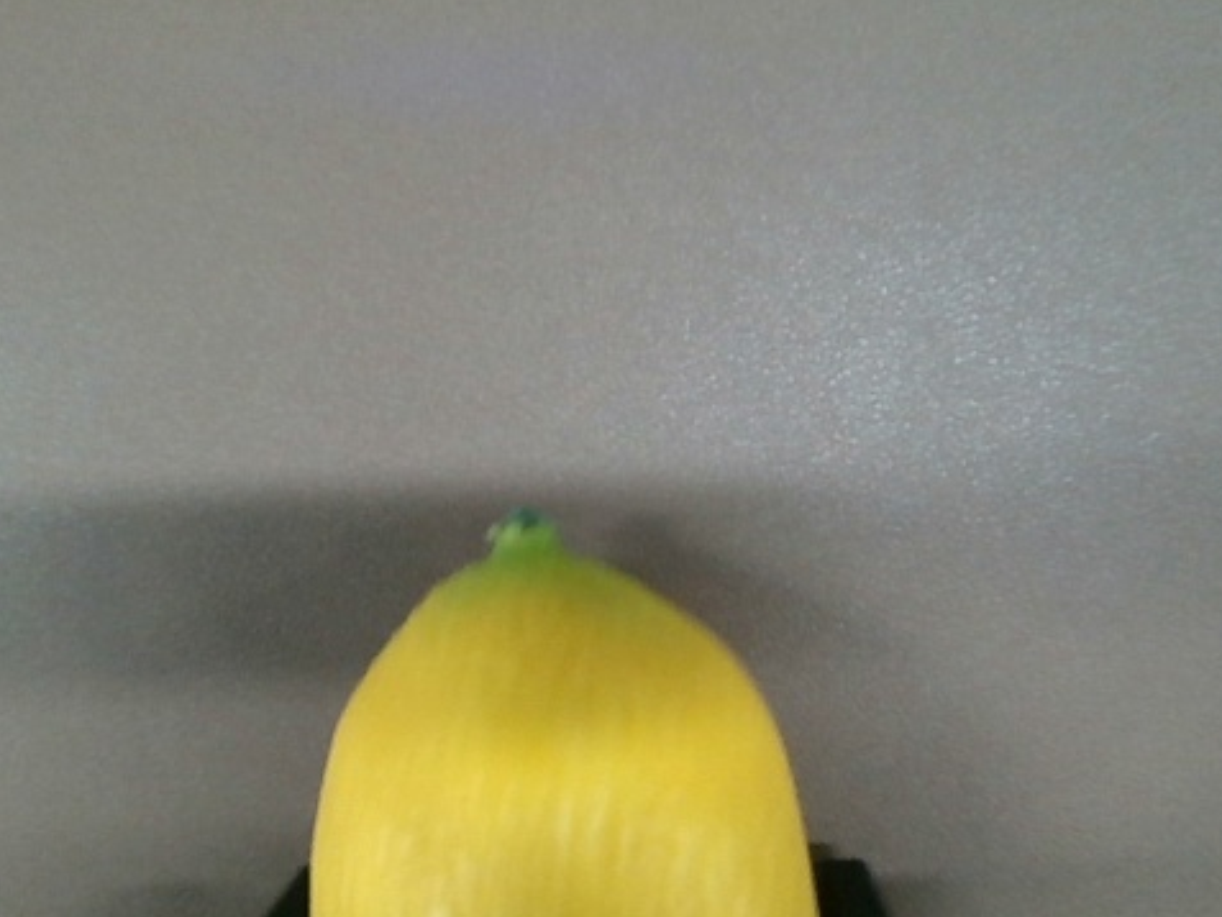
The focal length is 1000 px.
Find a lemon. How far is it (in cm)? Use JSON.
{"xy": [562, 900], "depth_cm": 9.9}
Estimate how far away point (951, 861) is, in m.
0.150
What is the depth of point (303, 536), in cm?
14.9
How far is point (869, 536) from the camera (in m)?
0.147
